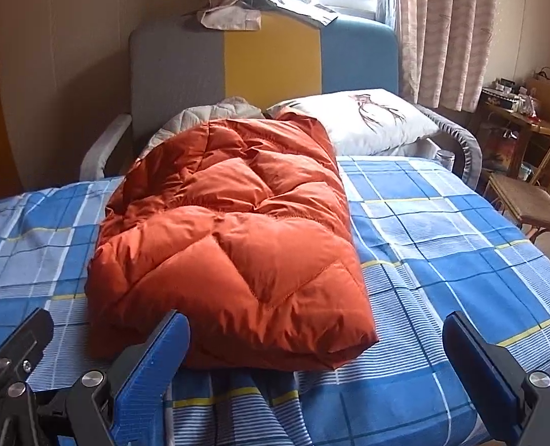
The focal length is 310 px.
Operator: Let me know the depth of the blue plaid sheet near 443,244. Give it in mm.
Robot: 412 millimetres.
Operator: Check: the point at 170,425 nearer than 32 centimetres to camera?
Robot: Yes.
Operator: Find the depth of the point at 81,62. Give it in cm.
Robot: 113.6 centimetres, roughly.
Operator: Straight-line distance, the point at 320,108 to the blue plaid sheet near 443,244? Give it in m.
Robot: Around 0.632 metres, point to point.
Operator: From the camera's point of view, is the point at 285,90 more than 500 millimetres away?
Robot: Yes.
